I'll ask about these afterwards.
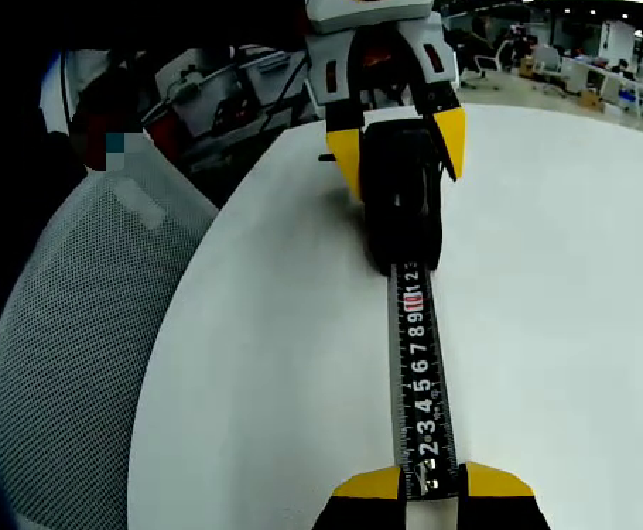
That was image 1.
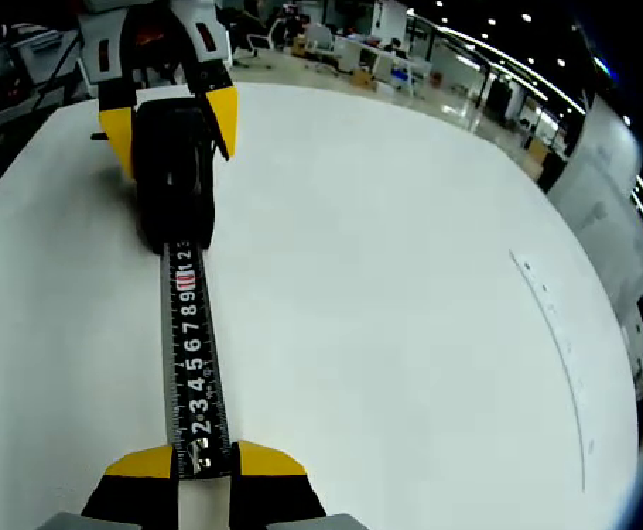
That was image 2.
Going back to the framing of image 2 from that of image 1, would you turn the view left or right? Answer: Right.
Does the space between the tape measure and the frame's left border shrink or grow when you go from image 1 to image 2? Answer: Shrink.
